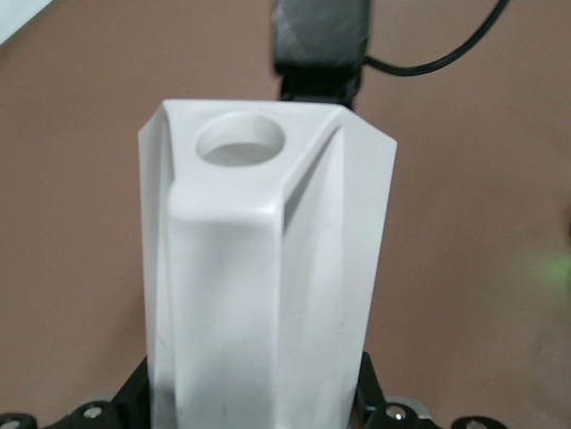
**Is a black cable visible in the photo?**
Yes, it is.

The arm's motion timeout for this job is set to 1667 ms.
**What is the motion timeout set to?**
1667 ms

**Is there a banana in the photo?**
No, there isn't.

**What's the camera's distance to the point at (x=295, y=105)? No need to be exact.**
About 12 cm.

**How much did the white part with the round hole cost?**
Can't tell from the photo.

